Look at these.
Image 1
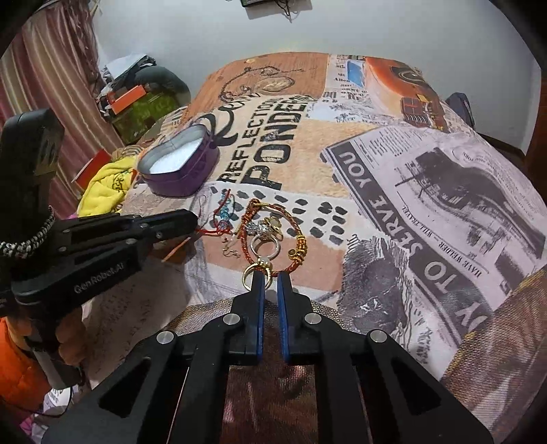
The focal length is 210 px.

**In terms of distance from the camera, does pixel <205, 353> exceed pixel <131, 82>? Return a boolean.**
False

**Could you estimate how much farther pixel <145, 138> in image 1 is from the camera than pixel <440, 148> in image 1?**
About 808 millimetres

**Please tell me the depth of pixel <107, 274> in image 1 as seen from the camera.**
About 78 millimetres

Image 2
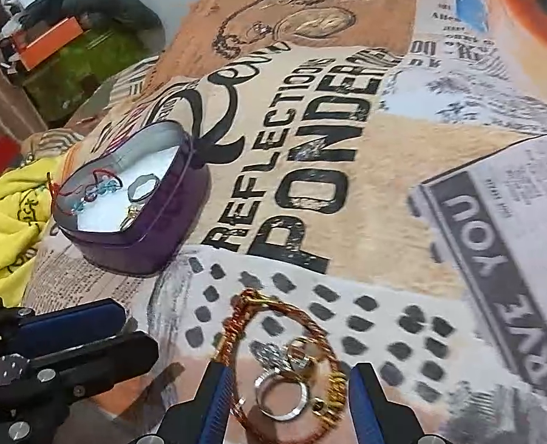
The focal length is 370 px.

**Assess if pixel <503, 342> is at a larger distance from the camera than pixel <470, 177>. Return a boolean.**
False

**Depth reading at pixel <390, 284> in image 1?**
About 122 millimetres

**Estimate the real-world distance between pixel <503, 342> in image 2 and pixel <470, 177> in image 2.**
About 86 millimetres

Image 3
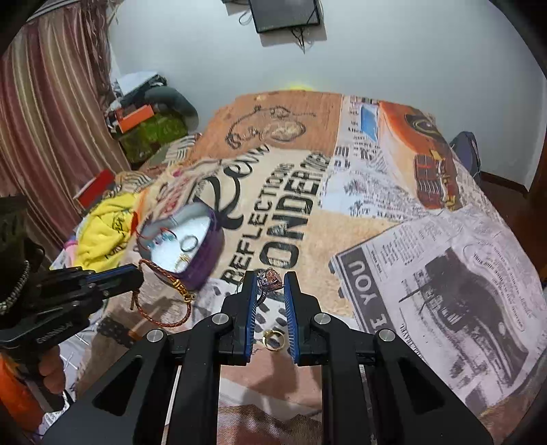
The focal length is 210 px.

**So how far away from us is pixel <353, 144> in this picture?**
About 447 millimetres

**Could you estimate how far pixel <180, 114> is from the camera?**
About 1471 millimetres

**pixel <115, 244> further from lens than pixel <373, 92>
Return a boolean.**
False

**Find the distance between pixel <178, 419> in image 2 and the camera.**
About 82 millimetres

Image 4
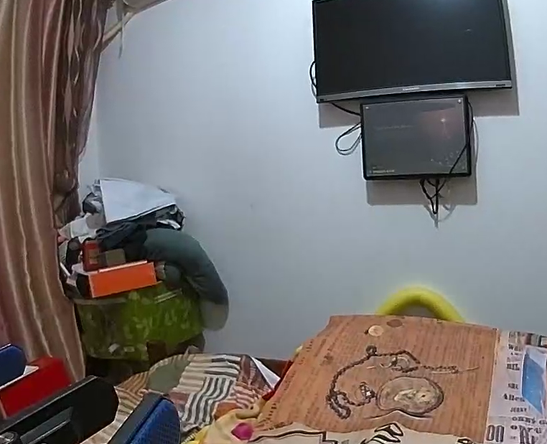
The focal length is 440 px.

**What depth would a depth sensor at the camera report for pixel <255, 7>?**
About 1846 millimetres

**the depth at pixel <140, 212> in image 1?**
About 207 millimetres

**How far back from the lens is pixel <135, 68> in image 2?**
About 1045 millimetres

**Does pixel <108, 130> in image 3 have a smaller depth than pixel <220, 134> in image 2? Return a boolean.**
False

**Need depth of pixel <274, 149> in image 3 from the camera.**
About 436 millimetres

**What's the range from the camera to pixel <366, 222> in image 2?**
About 180 millimetres

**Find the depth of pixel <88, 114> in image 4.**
About 2304 millimetres

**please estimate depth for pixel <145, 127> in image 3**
About 1244 millimetres

